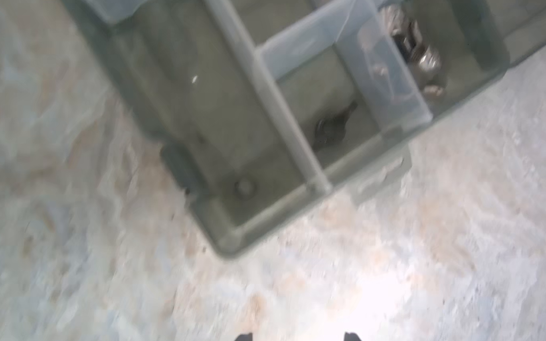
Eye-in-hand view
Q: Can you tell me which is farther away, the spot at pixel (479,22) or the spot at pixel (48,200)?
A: The spot at pixel (48,200)
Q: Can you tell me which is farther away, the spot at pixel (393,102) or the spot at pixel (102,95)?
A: The spot at pixel (102,95)
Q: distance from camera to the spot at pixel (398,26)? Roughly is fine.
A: 178 millimeters
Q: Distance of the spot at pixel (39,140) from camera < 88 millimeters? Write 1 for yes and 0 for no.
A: 0
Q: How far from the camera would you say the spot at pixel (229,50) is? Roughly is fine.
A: 189 millimeters
